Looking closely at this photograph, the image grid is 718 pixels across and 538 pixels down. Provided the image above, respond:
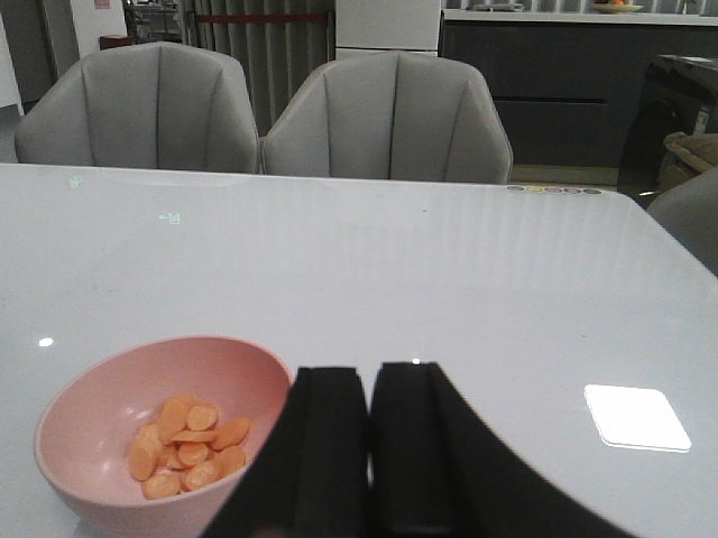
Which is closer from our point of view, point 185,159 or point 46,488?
point 46,488

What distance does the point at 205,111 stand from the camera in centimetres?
93.2

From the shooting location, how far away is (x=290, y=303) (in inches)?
20.56

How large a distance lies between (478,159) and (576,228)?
0.784 feet

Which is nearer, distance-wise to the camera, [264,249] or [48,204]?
[264,249]

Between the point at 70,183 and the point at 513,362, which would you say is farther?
the point at 70,183

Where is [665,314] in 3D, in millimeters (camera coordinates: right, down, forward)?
(279, 53, 510)

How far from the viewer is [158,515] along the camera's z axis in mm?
237

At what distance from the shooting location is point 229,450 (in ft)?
1.049

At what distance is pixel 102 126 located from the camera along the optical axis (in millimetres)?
969

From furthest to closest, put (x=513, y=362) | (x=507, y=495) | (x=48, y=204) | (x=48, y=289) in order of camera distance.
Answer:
(x=48, y=204) → (x=48, y=289) → (x=513, y=362) → (x=507, y=495)

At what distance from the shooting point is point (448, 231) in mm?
683

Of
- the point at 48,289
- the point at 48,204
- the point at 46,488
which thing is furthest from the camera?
the point at 48,204

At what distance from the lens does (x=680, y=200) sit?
0.770 meters

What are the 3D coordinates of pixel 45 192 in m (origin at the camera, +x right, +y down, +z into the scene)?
(-0.516, -0.105, 0.899)

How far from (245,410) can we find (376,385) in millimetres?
255

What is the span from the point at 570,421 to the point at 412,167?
24.34 inches

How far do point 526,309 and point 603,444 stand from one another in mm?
167

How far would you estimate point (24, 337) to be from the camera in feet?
1.568

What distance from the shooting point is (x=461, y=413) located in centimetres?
9.0

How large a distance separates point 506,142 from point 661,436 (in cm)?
59.0

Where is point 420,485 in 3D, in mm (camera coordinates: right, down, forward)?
(8, 33, 78)

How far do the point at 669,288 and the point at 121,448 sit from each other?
50.6 centimetres
